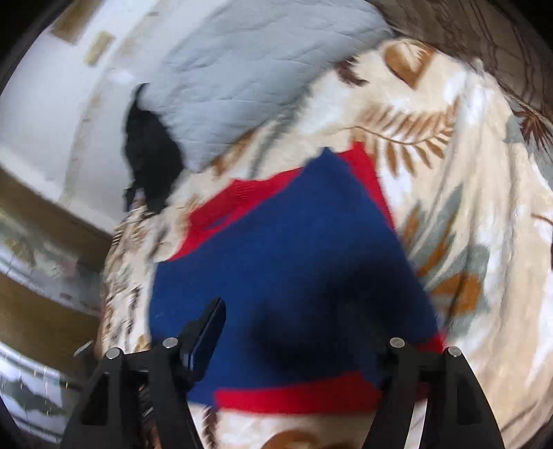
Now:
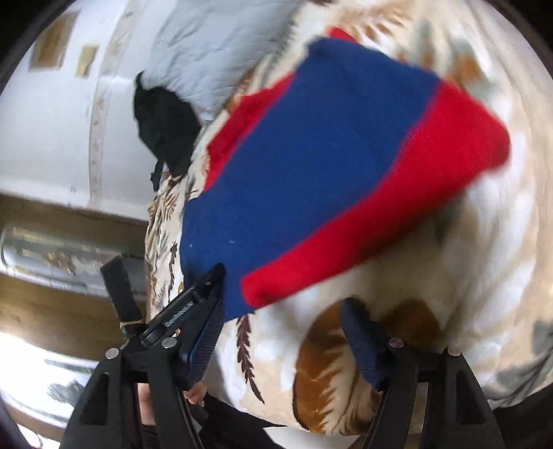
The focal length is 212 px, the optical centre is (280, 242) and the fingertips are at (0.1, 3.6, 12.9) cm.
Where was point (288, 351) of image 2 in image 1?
[253, 445]
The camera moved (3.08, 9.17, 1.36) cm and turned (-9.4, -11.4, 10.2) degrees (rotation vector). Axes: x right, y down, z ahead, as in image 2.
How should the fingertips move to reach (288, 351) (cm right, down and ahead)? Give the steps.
In image 1: (253, 445)
Lens distortion: large, but it mostly cancels out here
Without the rotation = (253, 445) rotated by (9.4, 11.4, -10.2) degrees = (325, 386)
Shift in x = 325 - 288 = 37 px
Pixels from centre = 325 - 280 = 45 px
Depth = (focal length × move right - pixels from centre × move ahead) / shift = (212 × 3.08 - 45 × 1.36) / 37 = (652.96 - 61.2) / 37 = 591.76 / 37 = 16.0 cm
Right of the camera ≈ 0.7 cm
Down from the camera ≈ 9.1 cm
Offset = (right, down, depth) - fingertips = (0.7, 9.1, 16.0) - (0.1, 3.6, 12.9) = (0.6, 5.5, 3.1) cm
Is that point where the fingertips would close? no
